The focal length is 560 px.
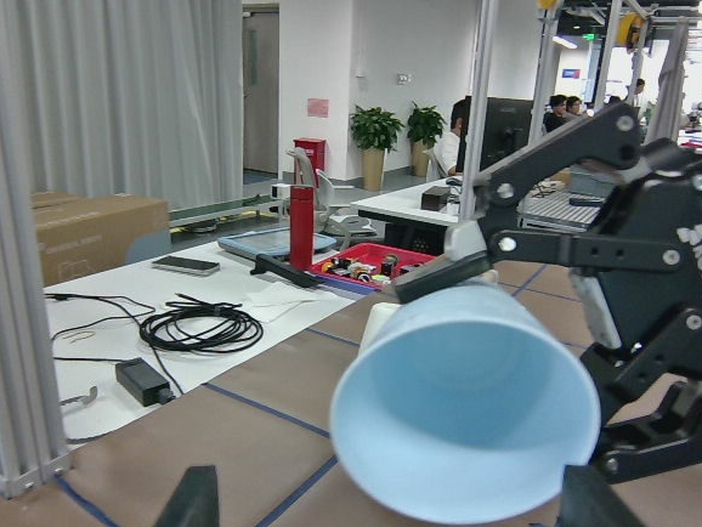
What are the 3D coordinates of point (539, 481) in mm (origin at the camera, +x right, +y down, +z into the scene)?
(62, 72, 183)

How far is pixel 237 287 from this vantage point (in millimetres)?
1345

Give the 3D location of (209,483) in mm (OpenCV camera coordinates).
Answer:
(-34, 53, 134)

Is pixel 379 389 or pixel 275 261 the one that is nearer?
pixel 379 389

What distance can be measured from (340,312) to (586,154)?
85.7cm

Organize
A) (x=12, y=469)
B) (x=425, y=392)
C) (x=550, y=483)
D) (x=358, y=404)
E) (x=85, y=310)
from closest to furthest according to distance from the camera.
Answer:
(x=550, y=483), (x=358, y=404), (x=425, y=392), (x=12, y=469), (x=85, y=310)

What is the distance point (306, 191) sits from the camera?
56.38 inches

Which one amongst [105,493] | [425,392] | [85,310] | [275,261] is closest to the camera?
[425,392]

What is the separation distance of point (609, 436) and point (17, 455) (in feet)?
1.74

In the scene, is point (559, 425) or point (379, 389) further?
point (379, 389)

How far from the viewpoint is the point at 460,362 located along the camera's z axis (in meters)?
0.24

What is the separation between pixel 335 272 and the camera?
4.622ft

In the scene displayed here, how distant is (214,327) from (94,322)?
0.24 meters

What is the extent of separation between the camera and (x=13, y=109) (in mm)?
470

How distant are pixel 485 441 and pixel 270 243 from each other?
142.5 centimetres

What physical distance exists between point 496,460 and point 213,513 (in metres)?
0.11

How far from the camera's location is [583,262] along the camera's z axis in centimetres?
20.6

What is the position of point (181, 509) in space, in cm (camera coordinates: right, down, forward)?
(-3.6, 5.3, 12.0)

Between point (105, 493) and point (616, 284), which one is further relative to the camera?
point (105, 493)

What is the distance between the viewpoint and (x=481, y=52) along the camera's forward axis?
137.4cm

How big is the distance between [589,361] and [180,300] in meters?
1.13

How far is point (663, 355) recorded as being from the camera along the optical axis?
20.8cm

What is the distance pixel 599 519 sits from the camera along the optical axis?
122 millimetres
